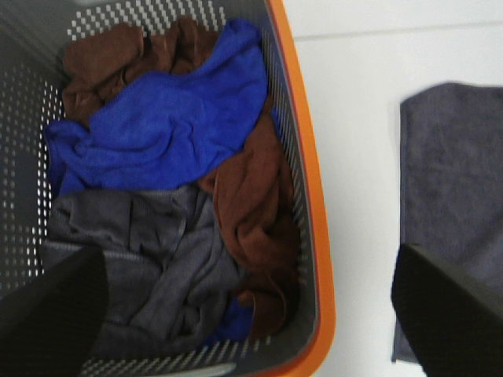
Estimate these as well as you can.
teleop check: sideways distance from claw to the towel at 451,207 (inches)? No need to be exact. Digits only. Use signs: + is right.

9

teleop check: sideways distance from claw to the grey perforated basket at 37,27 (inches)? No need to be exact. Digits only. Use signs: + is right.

-8

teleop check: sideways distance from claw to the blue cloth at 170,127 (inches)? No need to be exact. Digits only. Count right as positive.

-3

